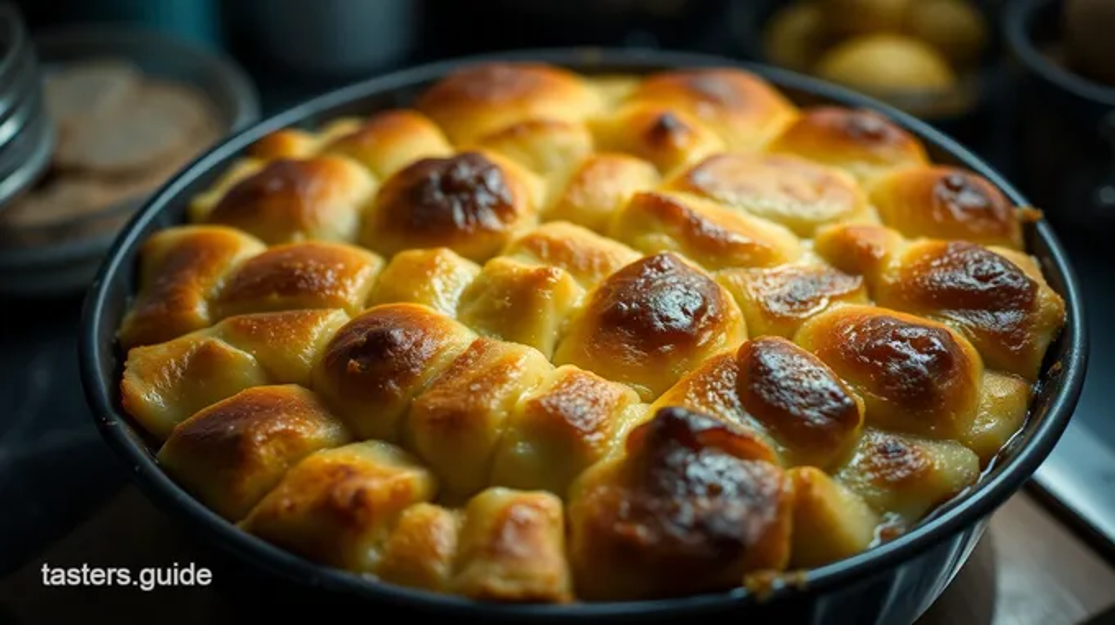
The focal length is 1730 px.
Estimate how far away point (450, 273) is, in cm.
42.7
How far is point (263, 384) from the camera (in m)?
0.41
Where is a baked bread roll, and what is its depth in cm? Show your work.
Position in the image: (586, 338)
Opposite edges: (120, 345), (1064, 319)
Size in pixels = sqrt((1064 - 120)^2 + (345 - 319)^2) = 944 px
Physical size: about 22.5 cm
Distance = focal length * physical size / size in pixels = 1730 * 22.5 / 944 = 41.2 cm
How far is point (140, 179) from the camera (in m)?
0.57
